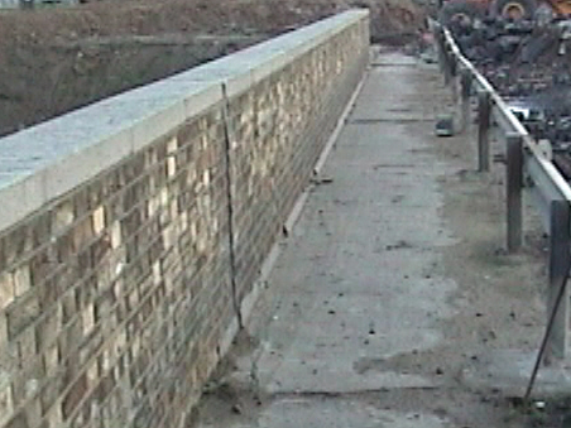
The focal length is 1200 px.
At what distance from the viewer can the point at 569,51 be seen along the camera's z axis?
92.4 ft

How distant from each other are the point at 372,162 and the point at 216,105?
6.36 metres

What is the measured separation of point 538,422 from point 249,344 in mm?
1749

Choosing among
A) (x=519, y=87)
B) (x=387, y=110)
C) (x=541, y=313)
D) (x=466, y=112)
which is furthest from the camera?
(x=519, y=87)

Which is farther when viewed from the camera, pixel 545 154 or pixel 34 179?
pixel 545 154

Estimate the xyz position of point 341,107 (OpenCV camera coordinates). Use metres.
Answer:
(0.76, -1.44, 16.32)

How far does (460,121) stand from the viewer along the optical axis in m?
14.5

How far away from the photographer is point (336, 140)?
554 inches

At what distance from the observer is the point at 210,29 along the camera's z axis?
39.7 metres

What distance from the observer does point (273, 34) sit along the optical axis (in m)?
35.5

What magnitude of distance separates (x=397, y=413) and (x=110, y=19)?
36.7m

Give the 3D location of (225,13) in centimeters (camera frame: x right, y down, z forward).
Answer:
(-202, -676, 4043)

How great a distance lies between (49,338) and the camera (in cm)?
352

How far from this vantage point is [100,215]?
4067 millimetres

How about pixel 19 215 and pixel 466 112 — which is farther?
pixel 466 112

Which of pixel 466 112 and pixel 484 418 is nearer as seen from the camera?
pixel 484 418

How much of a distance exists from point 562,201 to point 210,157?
68.4 inches

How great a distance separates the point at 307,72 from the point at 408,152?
7.51 feet

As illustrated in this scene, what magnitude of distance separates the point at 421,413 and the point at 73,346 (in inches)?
81.3

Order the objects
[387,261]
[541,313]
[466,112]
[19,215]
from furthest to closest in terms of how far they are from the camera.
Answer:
1. [466,112]
2. [387,261]
3. [541,313]
4. [19,215]

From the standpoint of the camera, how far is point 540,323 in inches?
254

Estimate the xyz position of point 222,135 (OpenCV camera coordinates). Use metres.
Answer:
(-0.33, -0.41, 6.32)

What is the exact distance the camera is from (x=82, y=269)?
12.6 feet
